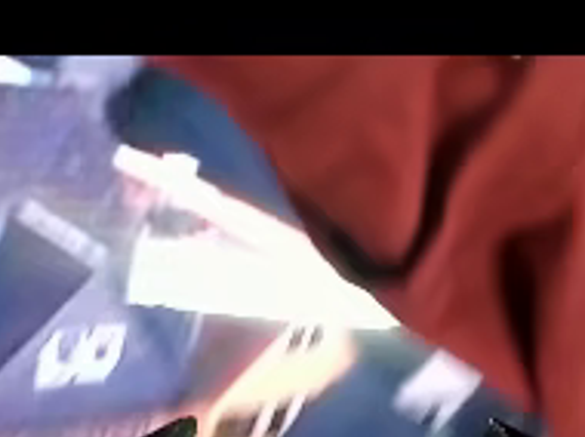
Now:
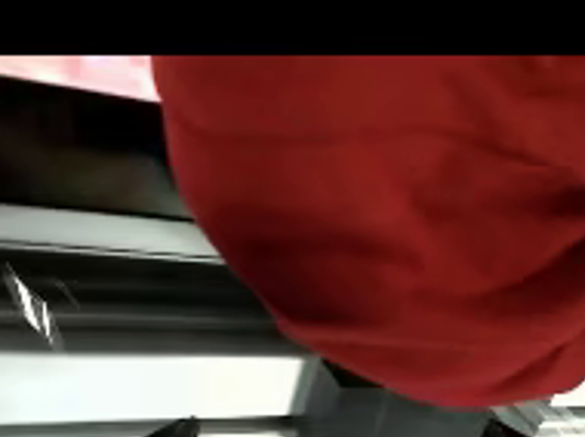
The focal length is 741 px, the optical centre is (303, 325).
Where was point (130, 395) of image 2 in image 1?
out of view
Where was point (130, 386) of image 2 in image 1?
out of view
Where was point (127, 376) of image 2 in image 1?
out of view
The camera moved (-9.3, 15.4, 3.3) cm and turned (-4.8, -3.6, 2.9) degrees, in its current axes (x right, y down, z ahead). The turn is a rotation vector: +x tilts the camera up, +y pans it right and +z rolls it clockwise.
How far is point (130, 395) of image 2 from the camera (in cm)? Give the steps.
In image 1: out of view, so can't triangulate
Estimated depth: about 23.6 cm
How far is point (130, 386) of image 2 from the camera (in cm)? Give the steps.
In image 1: out of view, so can't triangulate
Estimated depth: about 23.5 cm
